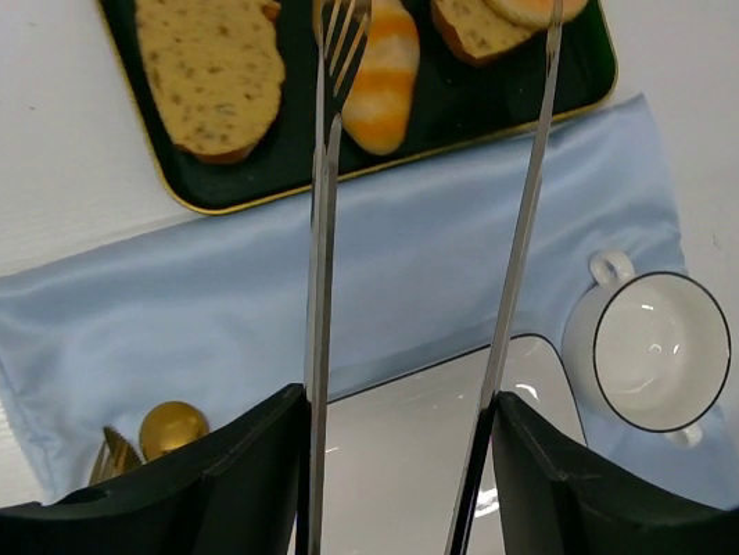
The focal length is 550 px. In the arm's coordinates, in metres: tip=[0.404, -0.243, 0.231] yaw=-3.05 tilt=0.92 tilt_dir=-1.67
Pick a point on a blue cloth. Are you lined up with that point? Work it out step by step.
Blue cloth: at (187, 312)
Where the gripper would land if lowered straight down: (332, 367)
Error right in the image ≈ -0.088 m
Error up in the image ≈ 0.033 m
Image right, in the arm's axes = (cos(yaw), sin(yaw)) = (cos(-3.05), sin(-3.05)) = (-0.996, -0.091)
Image up, in the arm's axes = (-sin(yaw), cos(yaw)) = (0.091, -0.996)
Move = error right × image right + error up × image up = -0.088 × (-0.996, -0.091) + 0.033 × (0.091, -0.996) = (0.091, -0.025) m
Goal = tip + move = (0.404, -0.243) + (0.091, -0.025) = (0.495, -0.268) m
Length of the move = √(0.091² + (-0.025)²) = 0.094 m
Lined up (within 0.02 m)? 0.094 ≥ 0.02, so no
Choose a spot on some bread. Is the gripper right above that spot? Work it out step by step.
Bread: at (208, 52)
Where the gripper would land if lowered straight down: (332, 367)
Error right in the image ≈ -0.076 m
Error up in the image ≈ 0.182 m
Image right, in the arm's axes = (cos(yaw), sin(yaw)) = (cos(-3.05), sin(-3.05)) = (-0.996, -0.091)
Image up, in the arm's axes = (-sin(yaw), cos(yaw)) = (0.091, -0.996)
Move = error right × image right + error up × image up = -0.076 × (-0.996, -0.091) + 0.182 × (0.091, -0.996) = (0.092, -0.174) m
Goal = tip + move = (0.404, -0.243) + (0.092, -0.174) = (0.496, -0.417) m
Length of the move = √(0.092² + (-0.174)²) = 0.197 m
Lined up (within 0.02 m)? 0.197 ≥ 0.02, so no
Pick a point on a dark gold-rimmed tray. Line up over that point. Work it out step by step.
Dark gold-rimmed tray: at (465, 104)
Where the gripper would land if lowered straight down: (332, 367)
Error right in the image ≈ 0.087 m
Error up in the image ≈ 0.179 m
Image right, in the arm's axes = (cos(yaw), sin(yaw)) = (cos(-3.05), sin(-3.05)) = (-0.996, -0.091)
Image up, in the arm's axes = (-sin(yaw), cos(yaw)) = (0.091, -0.996)
Move = error right × image right + error up × image up = 0.087 × (-0.996, -0.091) + 0.179 × (0.091, -0.996) = (-0.070, -0.186) m
Goal = tip + move = (0.404, -0.243) + (-0.070, -0.186) = (0.334, -0.429) m
Length of the move = √((-0.070)² + (-0.186)²) = 0.199 m
Lined up before the move (within 0.02 m)? 0.199 ≥ 0.02, so no
